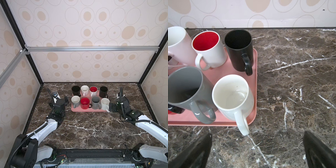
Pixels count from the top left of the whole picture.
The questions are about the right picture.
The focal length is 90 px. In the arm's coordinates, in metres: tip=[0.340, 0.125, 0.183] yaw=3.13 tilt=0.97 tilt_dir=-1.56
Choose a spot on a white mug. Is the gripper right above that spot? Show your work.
White mug: at (232, 95)
Where the gripper would land: (259, 138)
Offset right in the image ~ -0.085 m
Offset up in the image ~ 0.108 m
Image right, in the arm's axes = (cos(yaw), sin(yaw)) = (cos(3.13), sin(3.13)) = (-1.000, 0.012)
Image up, in the arm's axes = (-sin(yaw), cos(yaw)) = (-0.012, -1.000)
Move = offset right * image right + offset up * image up = -0.085 * (-1.000, 0.012) + 0.108 * (-0.012, -1.000) = (0.084, -0.109) m
Goal = tip + move = (0.340, 0.125) + (0.084, -0.109) = (0.424, 0.016) m
Distance to move = sqrt(0.084**2 + (-0.109)**2) = 0.138 m
Lined up (within 0.02 m)? 0.138 >= 0.02, so no
